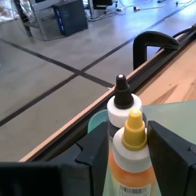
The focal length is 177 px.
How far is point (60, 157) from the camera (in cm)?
6.5
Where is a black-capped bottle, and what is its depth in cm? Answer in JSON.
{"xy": [121, 98], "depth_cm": 12.1}
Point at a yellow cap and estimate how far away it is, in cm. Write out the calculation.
Location: (132, 147)
Edge pixels: (134, 108), (134, 150)
Size in pixels = 150 - 108 = 42 px
Real size ≈ 2.4 cm
Distance from the camera = focal length · real size / size in pixels = 177 · 2.4 / 42 = 10.1 cm
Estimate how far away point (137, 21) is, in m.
2.708
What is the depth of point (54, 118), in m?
1.411
